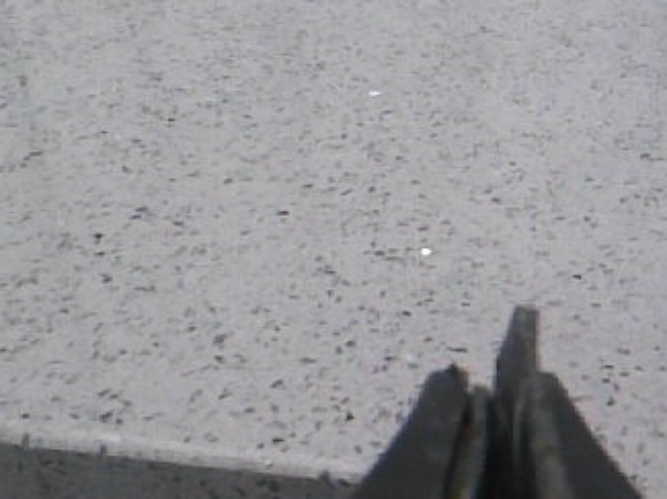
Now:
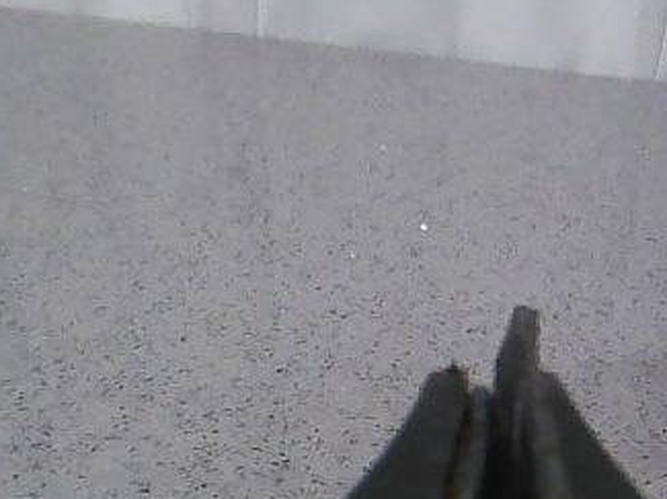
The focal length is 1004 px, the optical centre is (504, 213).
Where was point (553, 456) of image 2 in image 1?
on the gripper
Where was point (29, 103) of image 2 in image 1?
out of view
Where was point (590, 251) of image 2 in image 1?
out of view
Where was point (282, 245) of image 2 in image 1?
out of view
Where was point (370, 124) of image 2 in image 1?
out of view
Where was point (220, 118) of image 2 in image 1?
out of view
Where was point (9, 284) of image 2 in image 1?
out of view
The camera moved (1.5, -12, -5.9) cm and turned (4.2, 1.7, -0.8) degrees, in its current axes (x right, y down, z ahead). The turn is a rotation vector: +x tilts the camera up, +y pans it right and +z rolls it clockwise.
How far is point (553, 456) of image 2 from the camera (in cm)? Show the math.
Same point in image 1: it moves with the camera, so can't triangulate
Estimated depth ≈ 9.8 cm
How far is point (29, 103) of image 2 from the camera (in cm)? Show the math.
Same point in image 1: out of view, so can't triangulate
Estimated depth ≈ 66.4 cm
